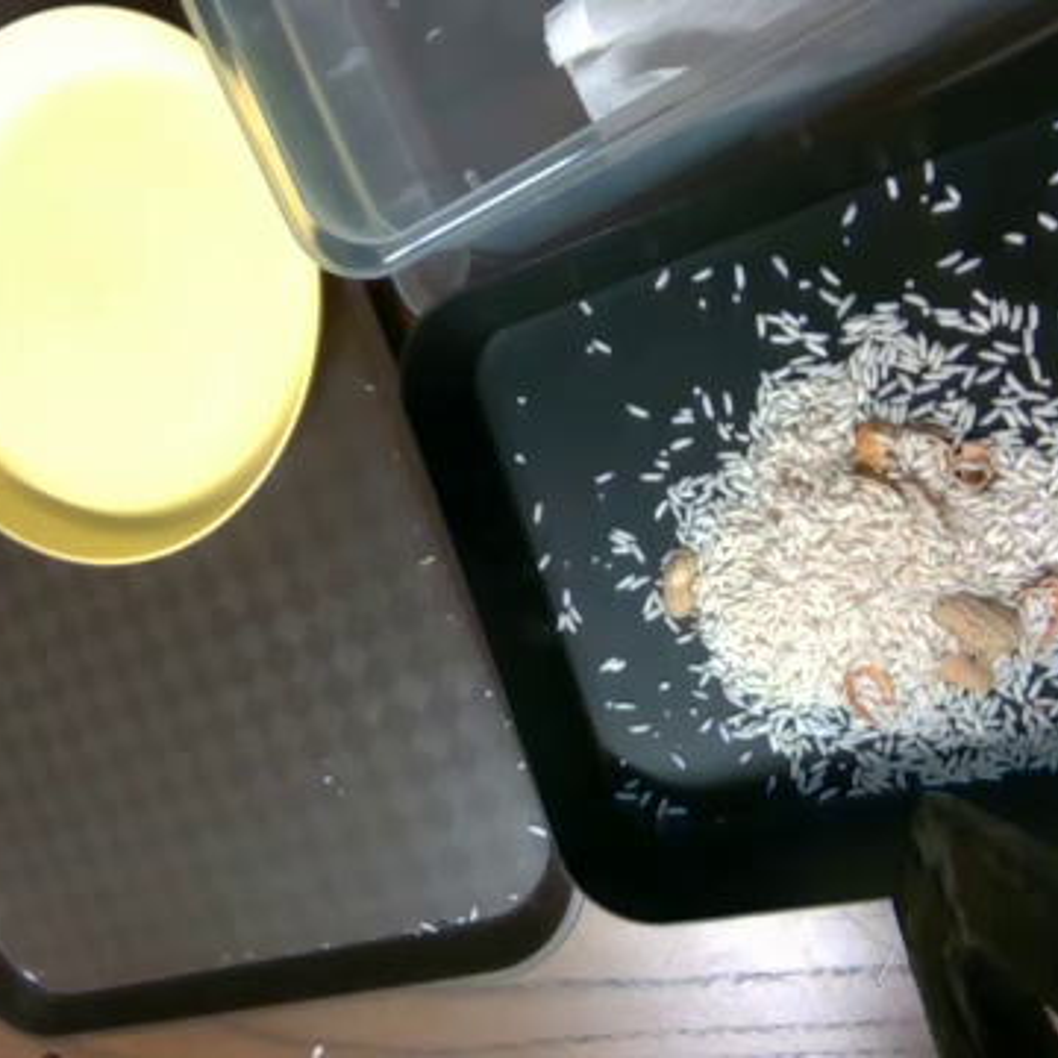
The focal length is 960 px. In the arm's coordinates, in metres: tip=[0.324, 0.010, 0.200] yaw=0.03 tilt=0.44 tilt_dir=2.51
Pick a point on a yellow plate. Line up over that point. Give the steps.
Yellow plate: pixel (92, 268)
Spot straight below the gripper: (662, 538)
Error right in the picture ≈ -0.203 m
Error up in the picture ≈ 0.084 m
Picture right, in the arm's axes = (cos(yaw), sin(yaw)) = (cos(0.03), sin(0.03)) = (1.000, 0.030)
Picture up, in the arm's axes = (-sin(yaw), cos(yaw)) = (-0.030, 1.000)
Move = error right · picture right + error up · picture up = -0.203 · (1.000, 0.030) + 0.084 · (-0.030, 1.000) = (-0.206, 0.078) m
Goal = tip + move = (0.324, 0.010) + (-0.206, 0.078) = (0.118, 0.088) m
Length of the move = √((-0.206)² + 0.078²) = 0.220 m
Already lined up (within 0.02 m)? 0.220 ≥ 0.02, so no
